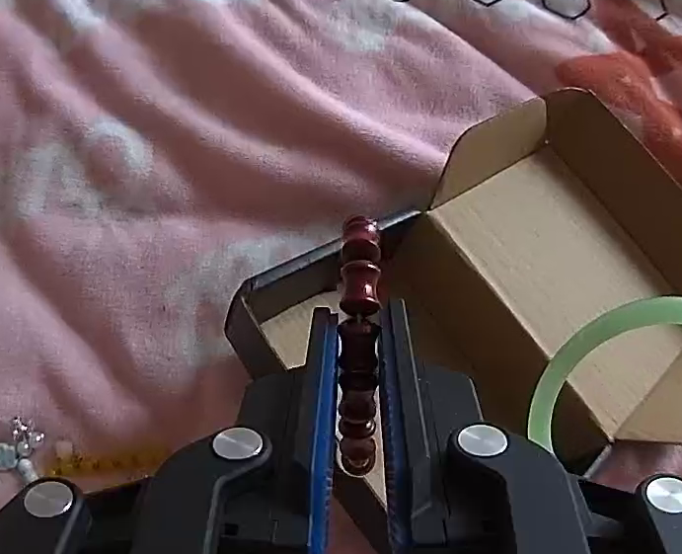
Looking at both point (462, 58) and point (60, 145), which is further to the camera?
point (462, 58)

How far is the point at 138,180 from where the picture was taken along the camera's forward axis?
31.1 centimetres

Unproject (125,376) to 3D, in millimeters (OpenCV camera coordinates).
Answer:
(-105, 51, 283)

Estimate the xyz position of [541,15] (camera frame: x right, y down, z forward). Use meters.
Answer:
(0.132, -0.168, 0.354)

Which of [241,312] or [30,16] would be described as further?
[30,16]

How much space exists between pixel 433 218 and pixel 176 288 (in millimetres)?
130

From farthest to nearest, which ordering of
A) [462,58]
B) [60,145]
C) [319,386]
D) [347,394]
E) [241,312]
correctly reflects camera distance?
[462,58] → [60,145] → [241,312] → [347,394] → [319,386]

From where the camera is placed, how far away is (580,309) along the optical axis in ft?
0.906

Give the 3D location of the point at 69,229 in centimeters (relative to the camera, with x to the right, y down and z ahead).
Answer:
(-14.6, -2.2, 30.3)

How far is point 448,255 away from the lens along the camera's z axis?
0.911 ft

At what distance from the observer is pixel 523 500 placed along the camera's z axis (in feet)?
0.220

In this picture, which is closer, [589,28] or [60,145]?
[60,145]

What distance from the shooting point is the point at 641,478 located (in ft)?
0.863

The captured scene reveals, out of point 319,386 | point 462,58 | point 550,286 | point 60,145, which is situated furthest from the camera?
point 462,58

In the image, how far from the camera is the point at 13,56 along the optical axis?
0.333 meters

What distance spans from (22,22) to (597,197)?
0.379m

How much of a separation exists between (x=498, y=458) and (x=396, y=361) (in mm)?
30

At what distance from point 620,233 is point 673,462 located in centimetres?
12.5

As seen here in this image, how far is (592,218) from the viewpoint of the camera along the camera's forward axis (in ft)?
0.988

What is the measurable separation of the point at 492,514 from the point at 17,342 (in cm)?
28.2

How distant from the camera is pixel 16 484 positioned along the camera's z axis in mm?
262

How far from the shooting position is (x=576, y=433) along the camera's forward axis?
0.255 meters

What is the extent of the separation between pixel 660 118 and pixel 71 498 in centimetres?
37.0
